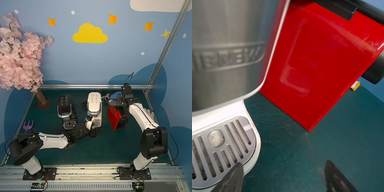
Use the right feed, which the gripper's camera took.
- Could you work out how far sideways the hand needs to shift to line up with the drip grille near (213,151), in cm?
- 9.0 cm left
